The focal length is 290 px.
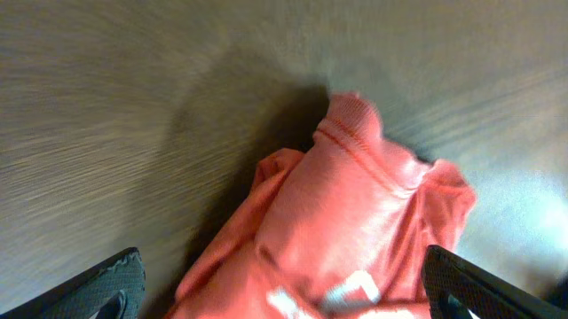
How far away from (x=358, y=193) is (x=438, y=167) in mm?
119

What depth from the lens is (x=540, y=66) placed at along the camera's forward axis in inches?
11.55

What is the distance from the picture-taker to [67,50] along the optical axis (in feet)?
0.387

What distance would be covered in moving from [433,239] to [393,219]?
6.9 centimetres

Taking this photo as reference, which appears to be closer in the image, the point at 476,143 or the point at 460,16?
the point at 460,16

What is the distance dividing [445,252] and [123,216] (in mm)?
136

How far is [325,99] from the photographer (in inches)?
7.08

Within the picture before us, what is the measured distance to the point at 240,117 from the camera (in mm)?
157

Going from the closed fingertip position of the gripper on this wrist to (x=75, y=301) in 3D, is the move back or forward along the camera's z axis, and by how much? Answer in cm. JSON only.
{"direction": "back", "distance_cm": 2.9}

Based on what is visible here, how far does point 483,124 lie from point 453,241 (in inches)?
4.93

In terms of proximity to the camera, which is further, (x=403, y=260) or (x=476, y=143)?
(x=476, y=143)

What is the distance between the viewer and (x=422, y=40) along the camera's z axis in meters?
0.210

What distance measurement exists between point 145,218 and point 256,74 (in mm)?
94

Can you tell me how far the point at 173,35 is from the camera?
5.32 inches

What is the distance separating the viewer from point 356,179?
132 millimetres

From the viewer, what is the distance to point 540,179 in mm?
337

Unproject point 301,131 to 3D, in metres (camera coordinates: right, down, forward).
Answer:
(0.010, -0.017, 0.176)

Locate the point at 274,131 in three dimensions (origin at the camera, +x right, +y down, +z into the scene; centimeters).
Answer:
(-0.6, -1.7, 16.7)

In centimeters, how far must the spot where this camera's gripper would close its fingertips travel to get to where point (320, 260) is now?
4.3

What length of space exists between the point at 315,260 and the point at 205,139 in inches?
3.19

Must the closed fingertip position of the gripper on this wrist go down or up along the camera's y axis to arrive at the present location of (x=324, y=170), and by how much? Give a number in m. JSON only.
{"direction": "up", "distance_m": 0.029}

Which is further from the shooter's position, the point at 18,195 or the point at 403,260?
the point at 403,260

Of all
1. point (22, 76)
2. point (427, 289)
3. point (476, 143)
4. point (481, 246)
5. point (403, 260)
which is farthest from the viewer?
point (481, 246)

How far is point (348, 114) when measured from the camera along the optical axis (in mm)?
136

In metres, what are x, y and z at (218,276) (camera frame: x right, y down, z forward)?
(-0.032, 0.057, 0.140)

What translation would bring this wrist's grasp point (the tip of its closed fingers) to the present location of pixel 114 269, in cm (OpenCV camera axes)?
(-4.7, -0.3, -1.6)

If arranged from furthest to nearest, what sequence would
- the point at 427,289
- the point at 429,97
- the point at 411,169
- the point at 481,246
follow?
the point at 481,246, the point at 429,97, the point at 411,169, the point at 427,289
